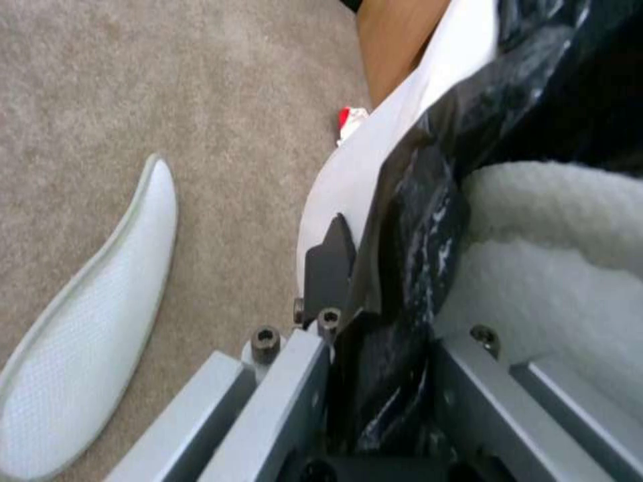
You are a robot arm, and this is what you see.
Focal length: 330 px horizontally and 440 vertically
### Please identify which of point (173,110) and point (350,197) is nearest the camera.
Going with point (350,197).

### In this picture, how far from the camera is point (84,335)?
27 centimeters, roughly.

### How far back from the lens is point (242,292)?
43 centimeters.

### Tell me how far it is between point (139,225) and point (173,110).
I get 21 centimeters.

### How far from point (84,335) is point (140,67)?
Close to 34 centimeters.

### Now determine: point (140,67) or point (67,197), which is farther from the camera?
point (140,67)

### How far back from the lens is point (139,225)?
It's about 32 centimeters away.

